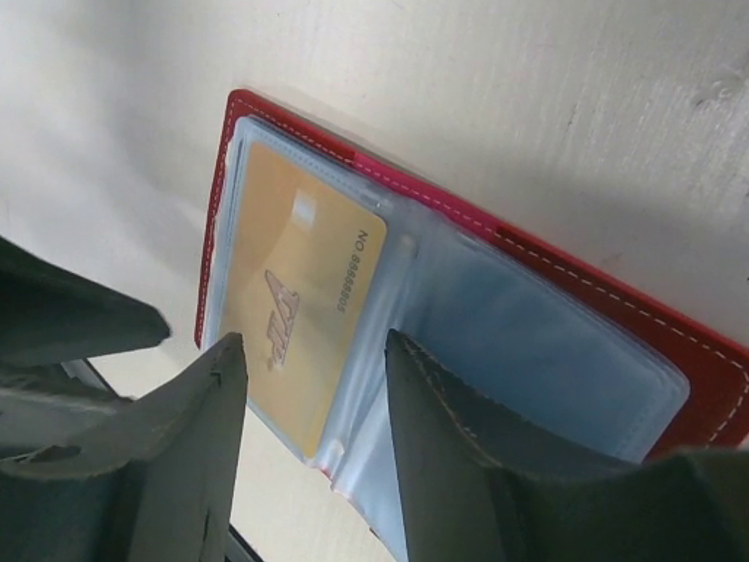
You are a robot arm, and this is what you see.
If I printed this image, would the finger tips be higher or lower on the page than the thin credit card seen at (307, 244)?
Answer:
The finger tips are lower in the image.
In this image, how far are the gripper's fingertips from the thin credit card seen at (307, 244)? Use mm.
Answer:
Estimated at 30 millimetres.
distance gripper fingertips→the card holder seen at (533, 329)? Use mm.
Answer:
Distance is 55 millimetres.
